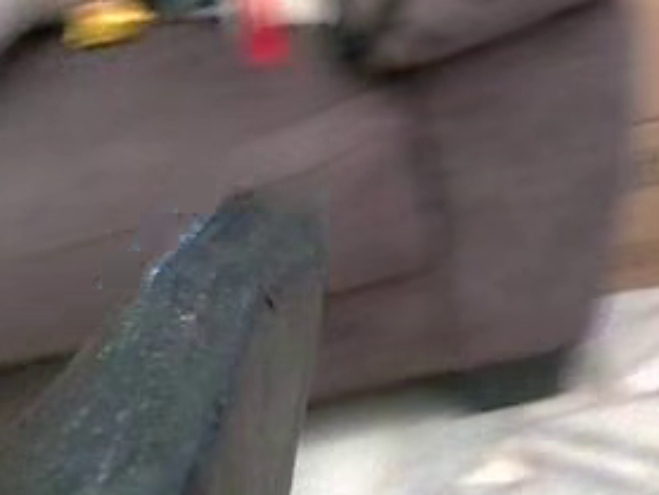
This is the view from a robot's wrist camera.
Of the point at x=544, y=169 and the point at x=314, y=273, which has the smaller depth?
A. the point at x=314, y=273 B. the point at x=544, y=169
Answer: A.
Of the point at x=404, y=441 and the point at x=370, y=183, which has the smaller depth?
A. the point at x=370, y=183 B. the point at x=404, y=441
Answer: A.
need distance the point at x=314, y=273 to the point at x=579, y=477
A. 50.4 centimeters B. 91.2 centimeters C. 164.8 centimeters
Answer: B.
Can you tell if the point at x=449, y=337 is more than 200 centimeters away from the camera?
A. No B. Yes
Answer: A.
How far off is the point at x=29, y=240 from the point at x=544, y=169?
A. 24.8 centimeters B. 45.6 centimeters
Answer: B.
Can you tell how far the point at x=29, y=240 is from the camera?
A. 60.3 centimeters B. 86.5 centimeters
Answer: B.
